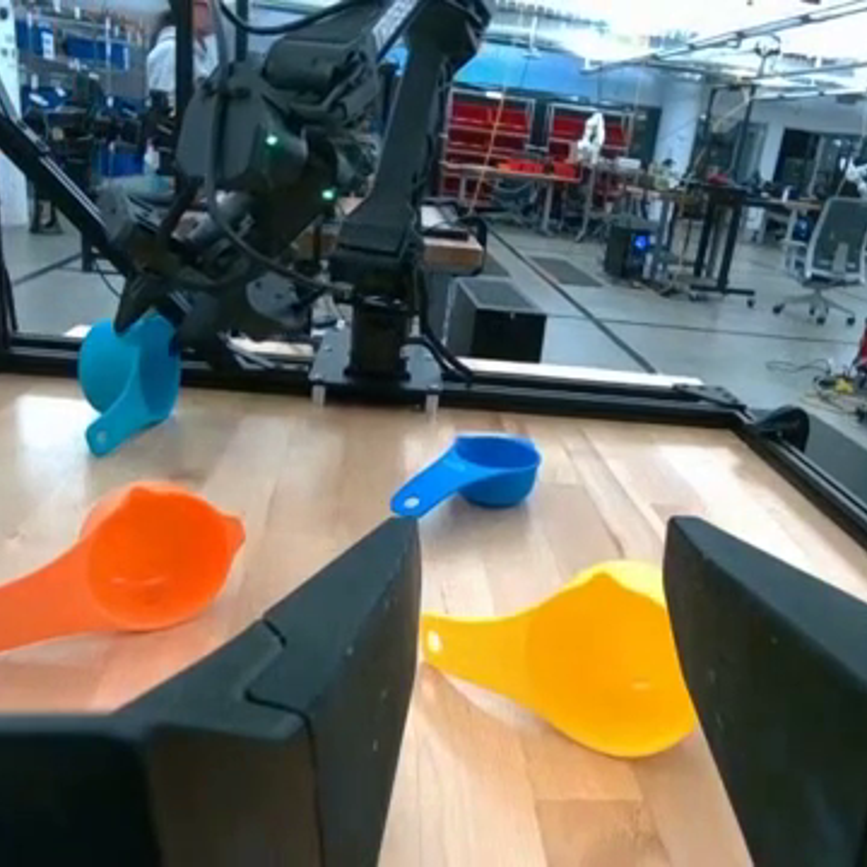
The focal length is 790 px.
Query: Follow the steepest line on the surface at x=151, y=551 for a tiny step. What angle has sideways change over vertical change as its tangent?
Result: approximately 9 degrees
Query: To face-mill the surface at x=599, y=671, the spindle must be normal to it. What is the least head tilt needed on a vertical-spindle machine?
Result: approximately 81 degrees
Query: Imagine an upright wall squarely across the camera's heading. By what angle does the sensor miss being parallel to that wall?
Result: approximately 22 degrees
